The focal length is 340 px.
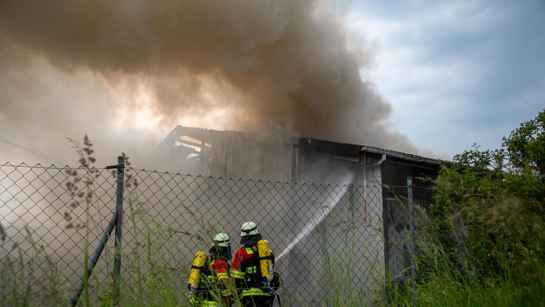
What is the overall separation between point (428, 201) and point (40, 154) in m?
10.1

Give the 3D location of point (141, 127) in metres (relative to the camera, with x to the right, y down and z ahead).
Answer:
(-3.81, -0.76, 9.73)

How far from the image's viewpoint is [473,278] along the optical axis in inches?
80.2

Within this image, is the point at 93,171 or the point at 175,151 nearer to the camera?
the point at 93,171

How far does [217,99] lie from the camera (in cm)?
1002

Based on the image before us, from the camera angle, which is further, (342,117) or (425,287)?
(342,117)

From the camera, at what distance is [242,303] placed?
4289mm

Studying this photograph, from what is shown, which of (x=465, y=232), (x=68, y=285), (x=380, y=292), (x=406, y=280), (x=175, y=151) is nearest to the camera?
(x=68, y=285)

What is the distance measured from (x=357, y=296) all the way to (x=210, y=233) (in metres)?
0.91

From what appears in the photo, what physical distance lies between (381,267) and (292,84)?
9245 millimetres

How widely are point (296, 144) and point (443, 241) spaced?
3896 mm

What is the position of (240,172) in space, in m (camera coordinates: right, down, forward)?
(-0.77, 0.47, 8.13)

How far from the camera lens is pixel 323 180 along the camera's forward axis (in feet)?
27.0

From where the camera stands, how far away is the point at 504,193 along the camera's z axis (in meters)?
1.91

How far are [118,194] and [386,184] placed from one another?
20.7 feet

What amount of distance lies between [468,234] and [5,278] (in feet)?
9.49

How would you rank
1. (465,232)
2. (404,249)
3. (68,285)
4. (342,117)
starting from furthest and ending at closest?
(342,117)
(465,232)
(404,249)
(68,285)

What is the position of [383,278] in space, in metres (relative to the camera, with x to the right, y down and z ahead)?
(0.71, 0.80, 2.16)

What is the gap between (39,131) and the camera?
9023mm

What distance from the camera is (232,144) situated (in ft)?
26.8

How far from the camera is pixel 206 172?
815 centimetres

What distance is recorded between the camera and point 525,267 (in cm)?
140
